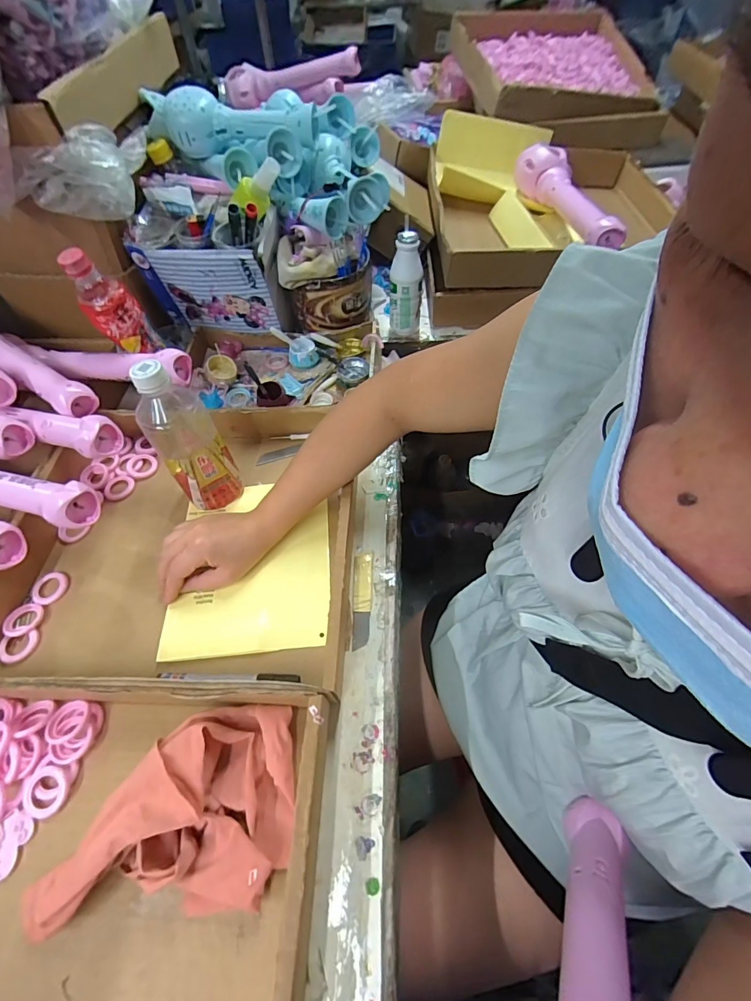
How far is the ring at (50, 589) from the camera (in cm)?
46.4
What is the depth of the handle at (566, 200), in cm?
66.5
